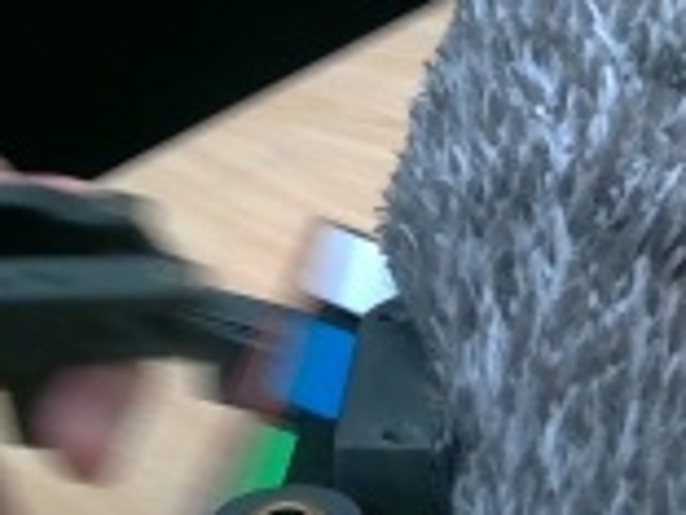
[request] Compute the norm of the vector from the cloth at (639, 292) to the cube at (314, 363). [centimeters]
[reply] 10.0
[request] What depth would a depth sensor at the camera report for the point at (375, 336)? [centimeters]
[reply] 9.3
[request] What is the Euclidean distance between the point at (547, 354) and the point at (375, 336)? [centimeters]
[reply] 2.1
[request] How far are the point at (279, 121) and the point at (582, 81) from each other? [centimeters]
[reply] 47.2
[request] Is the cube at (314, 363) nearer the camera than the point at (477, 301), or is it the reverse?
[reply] point at (477, 301)
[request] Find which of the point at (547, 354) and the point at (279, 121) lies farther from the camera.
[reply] point at (279, 121)
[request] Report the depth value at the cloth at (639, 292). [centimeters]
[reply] 8.0
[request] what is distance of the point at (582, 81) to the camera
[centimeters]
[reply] 8.6
